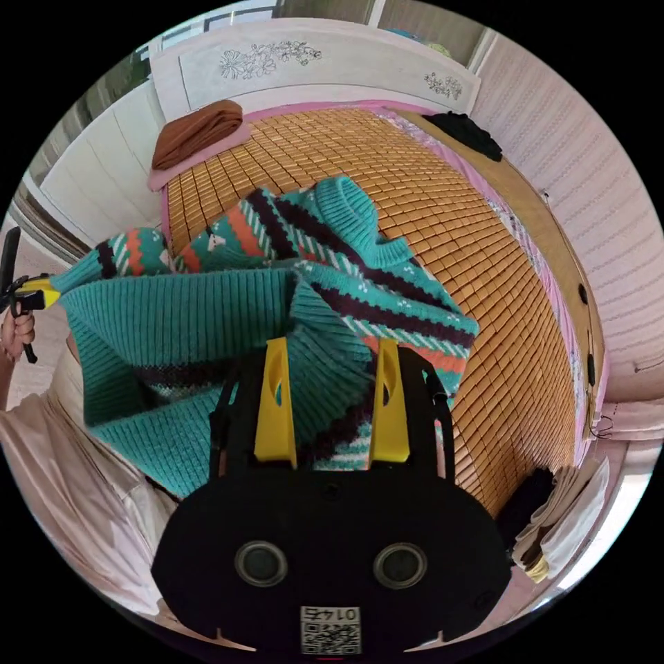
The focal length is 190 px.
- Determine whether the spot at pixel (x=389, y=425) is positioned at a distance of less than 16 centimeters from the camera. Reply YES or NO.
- YES
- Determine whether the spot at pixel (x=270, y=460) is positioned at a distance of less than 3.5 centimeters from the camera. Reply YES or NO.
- NO
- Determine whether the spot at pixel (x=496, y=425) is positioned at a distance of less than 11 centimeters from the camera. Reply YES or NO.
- NO
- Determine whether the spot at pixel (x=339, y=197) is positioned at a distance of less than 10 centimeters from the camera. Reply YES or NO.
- NO
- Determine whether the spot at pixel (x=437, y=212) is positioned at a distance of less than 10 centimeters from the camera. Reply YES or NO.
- NO
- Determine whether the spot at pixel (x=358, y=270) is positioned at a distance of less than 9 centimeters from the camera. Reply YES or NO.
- NO
